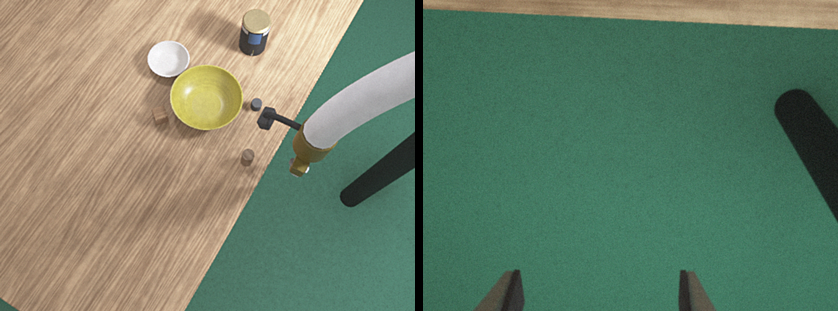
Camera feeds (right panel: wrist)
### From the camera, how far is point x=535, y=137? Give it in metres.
roughly 1.135 m

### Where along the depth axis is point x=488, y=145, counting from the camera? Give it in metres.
roughly 1.150 m

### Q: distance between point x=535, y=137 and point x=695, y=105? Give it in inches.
roughly 15.3 in

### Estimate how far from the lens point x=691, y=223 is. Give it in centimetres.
roughly 124.0 cm

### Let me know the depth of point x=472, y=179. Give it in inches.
roughly 47.1 in

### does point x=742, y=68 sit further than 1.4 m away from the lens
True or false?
false

